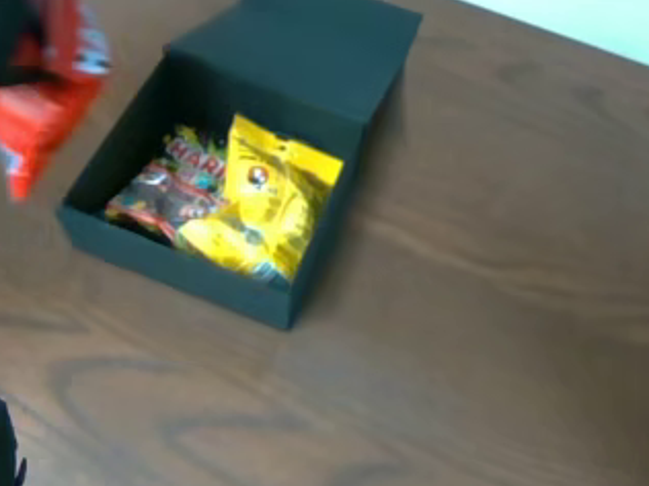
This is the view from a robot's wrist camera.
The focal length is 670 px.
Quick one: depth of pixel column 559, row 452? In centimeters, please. 54.4
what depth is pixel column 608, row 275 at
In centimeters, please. 62.4
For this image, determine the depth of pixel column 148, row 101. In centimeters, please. 60.2
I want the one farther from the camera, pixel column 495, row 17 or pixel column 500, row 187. pixel column 495, row 17
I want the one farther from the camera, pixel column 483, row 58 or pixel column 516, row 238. pixel column 483, row 58
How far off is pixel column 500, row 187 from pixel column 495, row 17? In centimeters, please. 24.3
